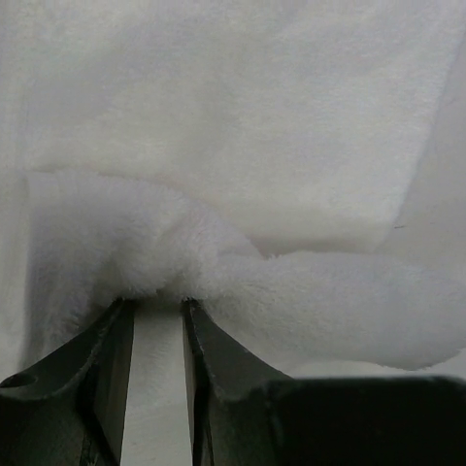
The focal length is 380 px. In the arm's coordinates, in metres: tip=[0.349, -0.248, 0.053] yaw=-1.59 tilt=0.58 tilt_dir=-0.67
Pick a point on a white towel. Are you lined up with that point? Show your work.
White towel: pixel (90, 238)
Where the gripper would land: (159, 298)
Offset right in the picture ≈ -0.025 m
Offset up in the picture ≈ 0.030 m
Picture right, in the arm's axes = (cos(yaw), sin(yaw)) = (cos(-1.59), sin(-1.59)) = (-0.019, -1.000)
Picture up, in the arm's axes = (-sin(yaw), cos(yaw)) = (1.000, -0.019)
Move = offset right × picture right + offset up × picture up = -0.025 × (-0.019, -1.000) + 0.030 × (1.000, -0.019) = (0.030, 0.024) m
Target = tip + move = (0.349, -0.248) + (0.030, 0.024) = (0.379, -0.224) m
Length of the move = √(0.030² + 0.024²) = 0.038 m
Lined up (within 0.02 m)? 0.038 ≥ 0.02, so no
